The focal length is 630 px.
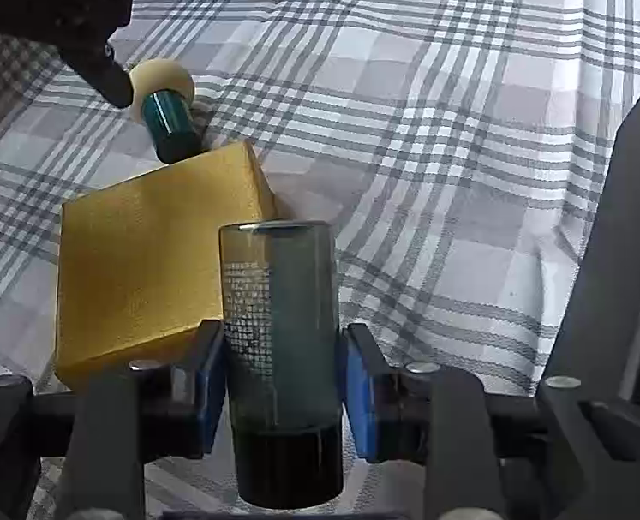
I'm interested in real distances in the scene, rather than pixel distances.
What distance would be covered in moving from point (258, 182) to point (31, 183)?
0.159 meters

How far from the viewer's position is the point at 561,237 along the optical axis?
0.223 metres

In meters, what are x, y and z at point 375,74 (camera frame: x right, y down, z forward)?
(0.028, -0.090, 0.304)

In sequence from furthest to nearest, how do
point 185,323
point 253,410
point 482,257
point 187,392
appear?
1. point 482,257
2. point 185,323
3. point 253,410
4. point 187,392

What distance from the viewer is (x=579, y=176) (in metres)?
0.238

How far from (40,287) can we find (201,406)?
0.661ft

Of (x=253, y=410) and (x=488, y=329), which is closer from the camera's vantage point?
(x=253, y=410)

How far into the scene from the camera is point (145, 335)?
20.0 cm

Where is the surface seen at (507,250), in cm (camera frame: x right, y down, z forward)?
(6.8, -0.3, 22.6)

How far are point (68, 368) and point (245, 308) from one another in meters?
0.109

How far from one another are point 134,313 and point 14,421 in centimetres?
12.9

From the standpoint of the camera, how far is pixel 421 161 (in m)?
0.263

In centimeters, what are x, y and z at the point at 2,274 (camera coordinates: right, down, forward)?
(-15.1, 1.0, 28.2)

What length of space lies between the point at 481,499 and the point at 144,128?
29.7cm

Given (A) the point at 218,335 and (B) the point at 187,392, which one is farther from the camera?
(A) the point at 218,335

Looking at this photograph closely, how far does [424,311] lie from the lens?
0.220m

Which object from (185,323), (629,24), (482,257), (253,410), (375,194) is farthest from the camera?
(629,24)

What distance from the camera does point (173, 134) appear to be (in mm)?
277

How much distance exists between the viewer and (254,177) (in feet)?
0.768

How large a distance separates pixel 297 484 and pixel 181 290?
0.334ft

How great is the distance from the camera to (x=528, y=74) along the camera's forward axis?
0.921 feet

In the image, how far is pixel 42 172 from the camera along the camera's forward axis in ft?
1.060

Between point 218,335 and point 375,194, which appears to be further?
point 375,194
